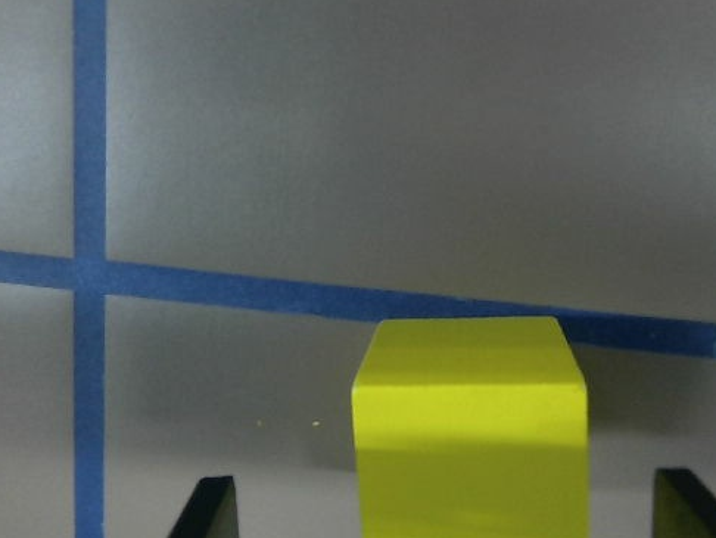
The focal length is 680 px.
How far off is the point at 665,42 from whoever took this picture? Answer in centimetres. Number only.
17
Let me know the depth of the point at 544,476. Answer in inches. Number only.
6
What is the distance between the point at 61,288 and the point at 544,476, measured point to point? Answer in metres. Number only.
0.15
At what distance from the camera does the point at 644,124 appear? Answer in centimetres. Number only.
18
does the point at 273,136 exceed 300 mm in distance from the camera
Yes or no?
no
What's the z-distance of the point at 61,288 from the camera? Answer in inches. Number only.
8
